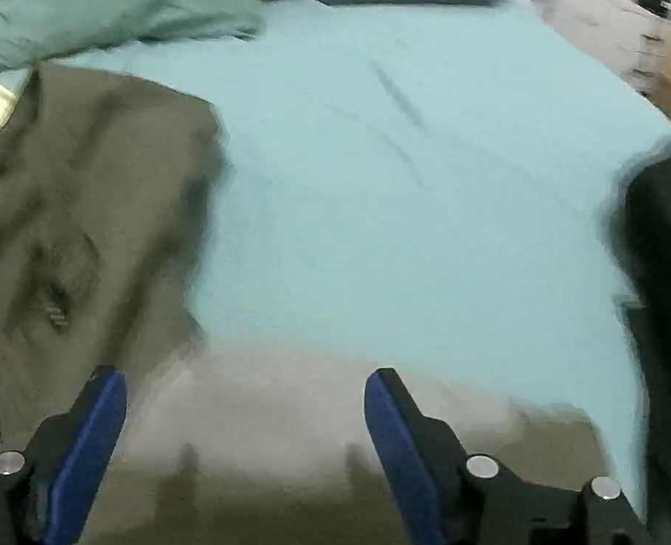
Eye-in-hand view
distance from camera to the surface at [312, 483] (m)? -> 0.172 m
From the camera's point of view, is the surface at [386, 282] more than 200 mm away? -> yep
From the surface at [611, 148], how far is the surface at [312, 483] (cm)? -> 42.8 cm
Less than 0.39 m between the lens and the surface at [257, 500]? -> yep
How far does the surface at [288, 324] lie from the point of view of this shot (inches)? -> 9.8 in
